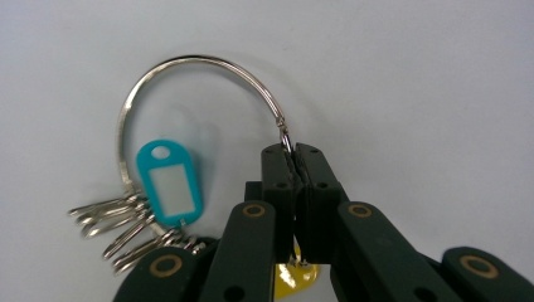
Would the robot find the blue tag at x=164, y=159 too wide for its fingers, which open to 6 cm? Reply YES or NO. NO
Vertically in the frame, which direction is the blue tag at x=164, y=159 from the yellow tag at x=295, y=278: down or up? up
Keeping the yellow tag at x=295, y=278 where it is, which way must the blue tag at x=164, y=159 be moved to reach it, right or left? right
